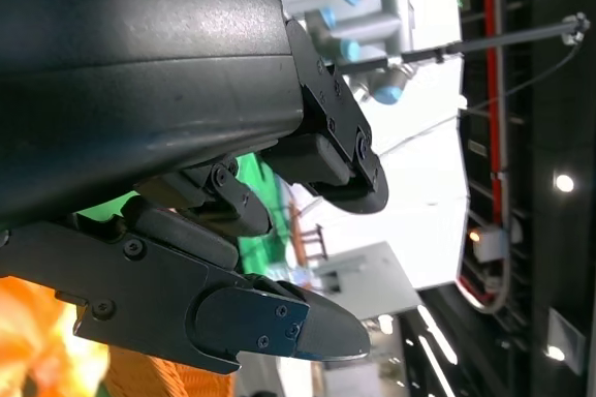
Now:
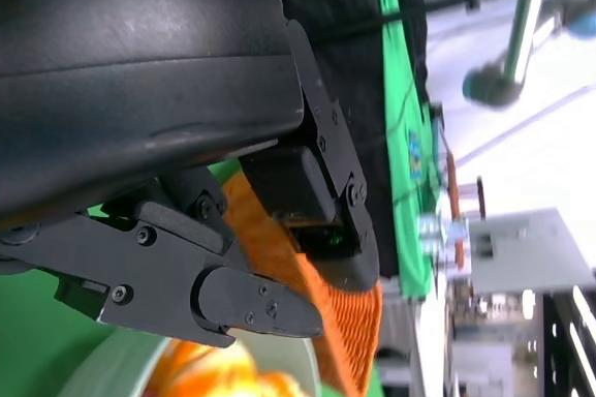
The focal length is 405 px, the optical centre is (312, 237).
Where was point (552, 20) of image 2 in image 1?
[361, 89]
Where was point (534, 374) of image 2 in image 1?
[400, 386]
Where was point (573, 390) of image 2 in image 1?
[430, 394]
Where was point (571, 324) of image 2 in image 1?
[421, 335]
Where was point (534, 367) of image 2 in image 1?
[398, 380]
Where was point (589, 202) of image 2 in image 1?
[413, 232]
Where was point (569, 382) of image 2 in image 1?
[426, 387]
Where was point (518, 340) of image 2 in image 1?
[381, 358]
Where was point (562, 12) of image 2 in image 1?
[367, 85]
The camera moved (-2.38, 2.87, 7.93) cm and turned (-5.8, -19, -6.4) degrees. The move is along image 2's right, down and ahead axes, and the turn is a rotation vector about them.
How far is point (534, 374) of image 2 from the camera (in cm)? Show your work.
Same point in image 1: (400, 386)
Lens distortion: small
Without the rotation = (400, 386) rotated by (5.8, 19, 6.4) degrees = (533, 374)
Disparity in x = 533 − 534 = -1 px, too small to triangulate
Depth by eye ≈ 577.0 cm
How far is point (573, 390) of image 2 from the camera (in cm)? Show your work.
Same point in image 1: (430, 394)
Lens distortion: small
Without the rotation = (430, 394) rotated by (5.8, 19, 6.4) degrees = (569, 391)
Disparity in x = 569 − 573 = -4 px, too small to triangulate
Depth by eye ≈ 546.4 cm
